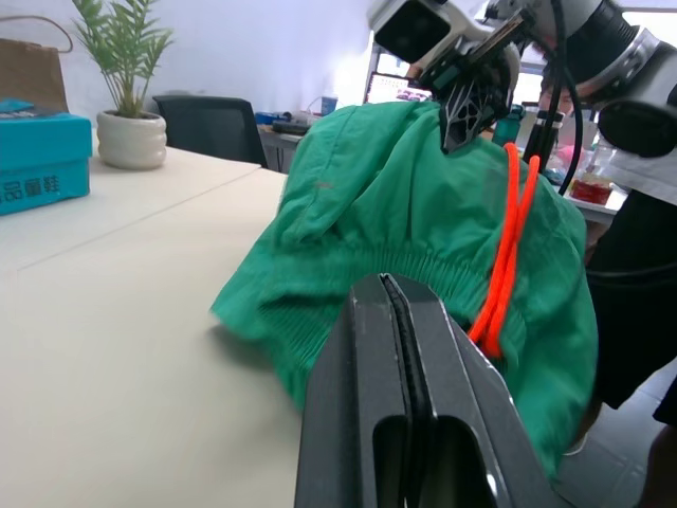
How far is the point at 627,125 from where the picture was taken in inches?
12.89

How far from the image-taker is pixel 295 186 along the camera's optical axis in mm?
248

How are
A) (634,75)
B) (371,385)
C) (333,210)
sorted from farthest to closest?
(634,75), (333,210), (371,385)

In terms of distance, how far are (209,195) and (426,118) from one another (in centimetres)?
44.6

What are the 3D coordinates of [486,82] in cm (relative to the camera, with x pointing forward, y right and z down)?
(26.2, 9.4, -10.8)

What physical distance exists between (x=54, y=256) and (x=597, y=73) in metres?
0.48

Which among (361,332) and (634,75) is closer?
(361,332)

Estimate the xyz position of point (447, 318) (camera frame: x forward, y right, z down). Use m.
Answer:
(0.074, 0.020, 0.012)

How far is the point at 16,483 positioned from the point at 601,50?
0.44 metres

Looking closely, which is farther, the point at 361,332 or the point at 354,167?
the point at 354,167

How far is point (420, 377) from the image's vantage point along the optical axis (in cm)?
6.2

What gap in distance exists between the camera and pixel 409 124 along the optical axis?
25.0 centimetres

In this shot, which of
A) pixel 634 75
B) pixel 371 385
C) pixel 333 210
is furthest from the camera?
pixel 634 75

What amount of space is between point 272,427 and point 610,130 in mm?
348

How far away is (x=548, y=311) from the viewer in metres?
0.21

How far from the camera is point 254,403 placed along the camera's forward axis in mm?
239

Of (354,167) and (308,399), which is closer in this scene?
(308,399)

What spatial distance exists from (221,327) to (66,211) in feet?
0.95

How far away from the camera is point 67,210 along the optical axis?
0.47 m

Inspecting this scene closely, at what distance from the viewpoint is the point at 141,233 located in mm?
447

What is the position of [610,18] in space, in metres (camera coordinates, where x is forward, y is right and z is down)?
(0.299, 0.200, -0.170)

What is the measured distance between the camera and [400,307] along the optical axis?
0.08 metres

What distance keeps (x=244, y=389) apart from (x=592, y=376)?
0.19 m
